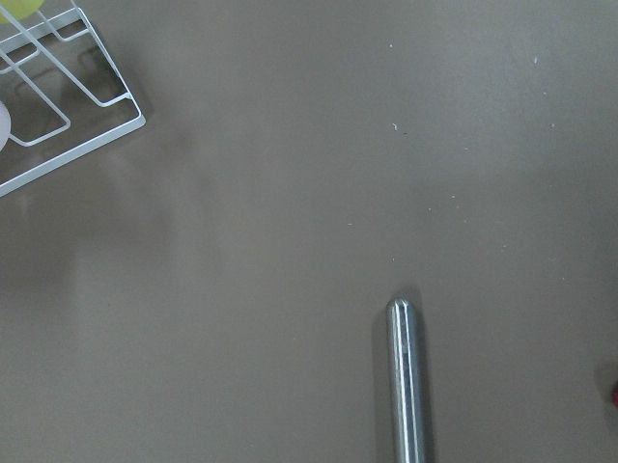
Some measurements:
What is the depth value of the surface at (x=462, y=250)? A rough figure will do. About 40 centimetres from the camera.
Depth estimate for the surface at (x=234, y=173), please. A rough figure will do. The depth is 40 centimetres.
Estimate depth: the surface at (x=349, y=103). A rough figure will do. Looks like 42 centimetres.
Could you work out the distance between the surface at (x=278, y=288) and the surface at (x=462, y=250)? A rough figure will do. Straight line: 16 centimetres.
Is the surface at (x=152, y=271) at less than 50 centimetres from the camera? Yes
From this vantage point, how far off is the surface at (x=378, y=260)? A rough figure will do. The depth is 39 centimetres.
